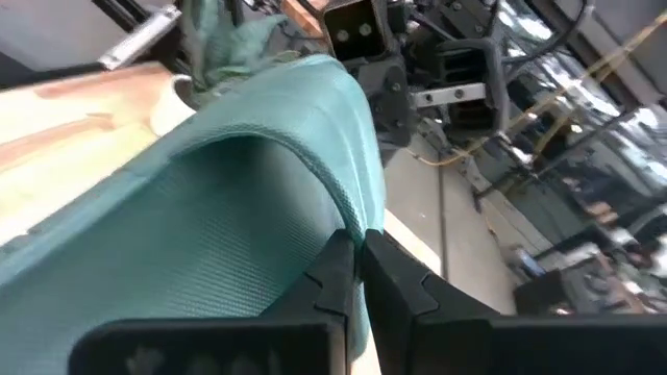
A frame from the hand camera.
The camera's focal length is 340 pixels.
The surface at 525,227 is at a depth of 165.0 inches.
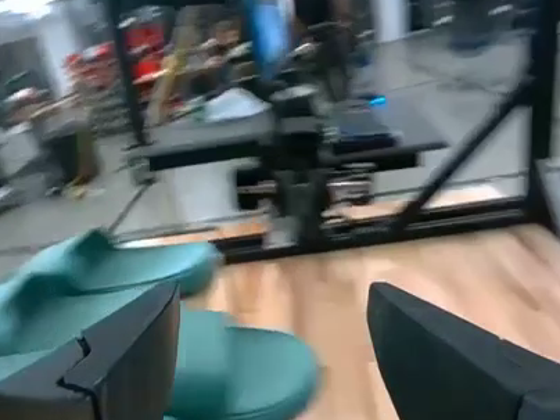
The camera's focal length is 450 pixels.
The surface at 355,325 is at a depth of 22.5 inches.
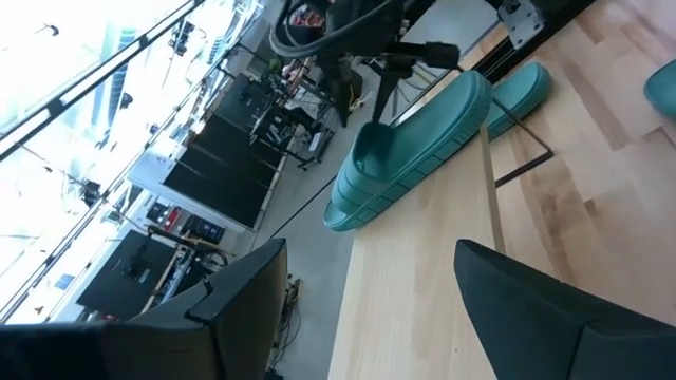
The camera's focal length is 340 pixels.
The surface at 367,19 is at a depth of 10.9 inches.
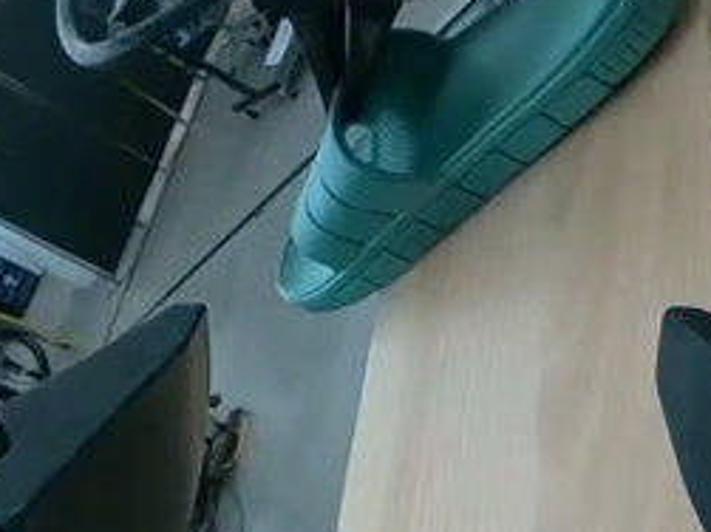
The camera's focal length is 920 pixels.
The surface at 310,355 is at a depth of 120.1 inches.
